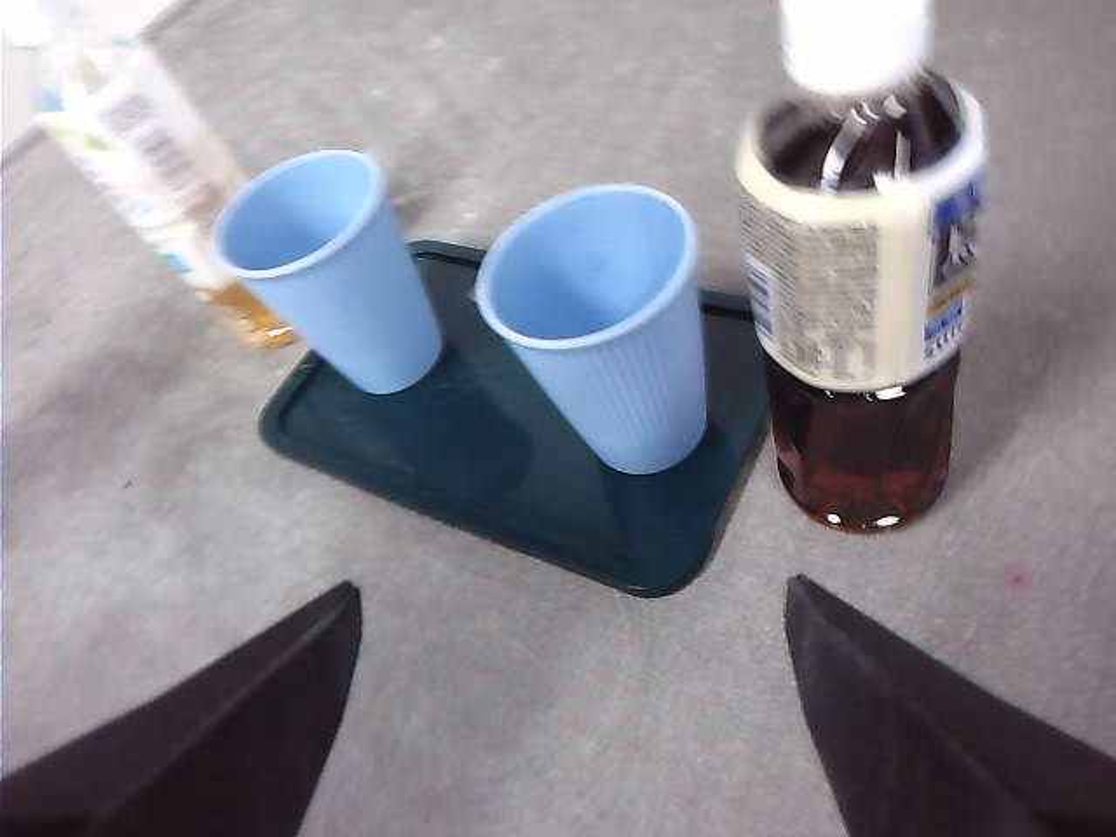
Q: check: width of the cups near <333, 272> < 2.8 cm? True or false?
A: False.
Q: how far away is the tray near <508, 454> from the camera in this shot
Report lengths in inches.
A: 14.9
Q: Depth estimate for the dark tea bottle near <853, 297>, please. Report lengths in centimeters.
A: 21.0
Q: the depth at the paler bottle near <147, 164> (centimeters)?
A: 36.9
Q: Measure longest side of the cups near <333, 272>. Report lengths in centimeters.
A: 11.9
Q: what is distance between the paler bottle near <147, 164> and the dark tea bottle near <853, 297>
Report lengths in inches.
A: 12.9
